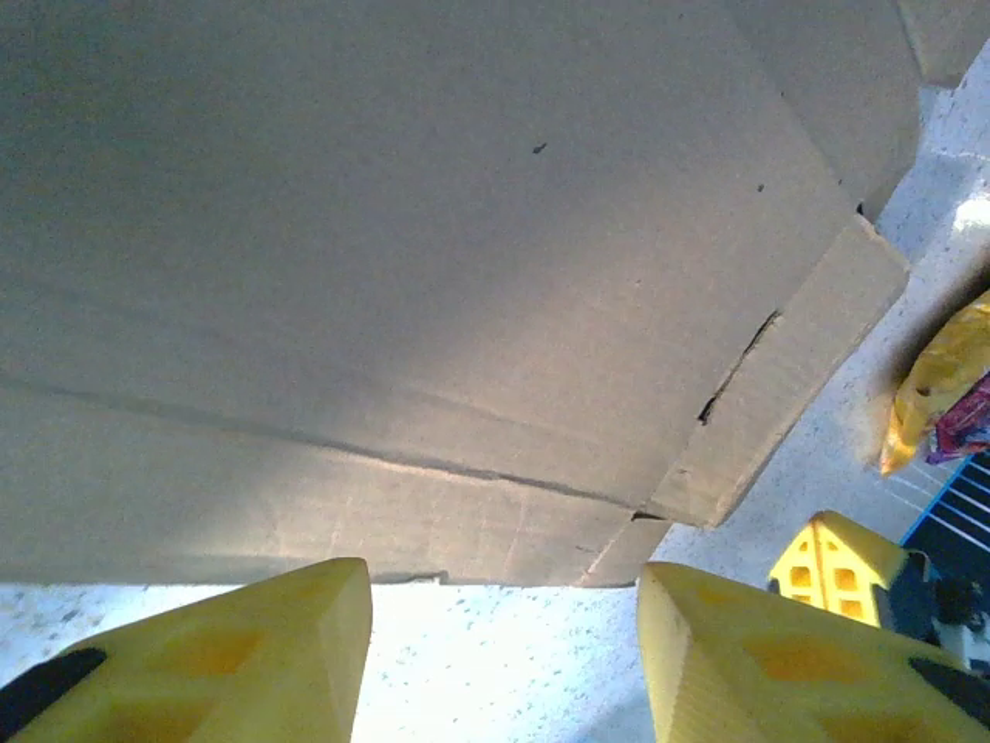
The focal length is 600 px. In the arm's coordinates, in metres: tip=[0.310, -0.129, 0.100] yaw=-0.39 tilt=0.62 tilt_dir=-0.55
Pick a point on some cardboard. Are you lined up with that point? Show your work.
Cardboard: at (399, 287)
Going straight down, the gripper lands at: (308, 354)
Gap right in the picture ≈ 0.026 m
Gap up in the picture ≈ 0.012 m
Picture right, in the arm's axes = (cos(yaw), sin(yaw)) = (cos(-0.39), sin(-0.39)) = (0.925, -0.380)
Picture up, in the arm's axes = (-sin(yaw), cos(yaw)) = (0.380, 0.925)
Move = gap right × picture right + gap up × picture up = 0.026 × (0.925, -0.380) + 0.012 × (0.380, 0.925) = (0.029, 0.001) m
Goal = tip + move = (0.310, -0.129) + (0.029, 0.001) = (0.339, -0.128) m
Distance to move = √(0.029² + 0.001²) = 0.029 m
Lined up (within 0.02 m)? 0.029 ≥ 0.02, so no
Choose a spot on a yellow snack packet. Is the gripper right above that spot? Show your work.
Yellow snack packet: at (953, 362)
Going straight down, the gripper lands at: (308, 354)
Gap right in the picture ≈ 0.368 m
Gap up in the picture ≈ -0.115 m
Picture right, in the arm's axes = (cos(yaw), sin(yaw)) = (cos(-0.39), sin(-0.39)) = (0.925, -0.380)
Picture up, in the arm's axes = (-sin(yaw), cos(yaw)) = (0.380, 0.925)
Move = gap right × picture right + gap up × picture up = 0.368 × (0.925, -0.380) + (-0.115) × (0.380, 0.925) = (0.297, -0.246) m
Goal = tip + move = (0.310, -0.129) + (0.297, -0.246) = (0.607, -0.375) m
Distance to move = √(0.297² + (-0.246)²) = 0.386 m
Lined up (within 0.02 m)? 0.386 ≥ 0.02, so no
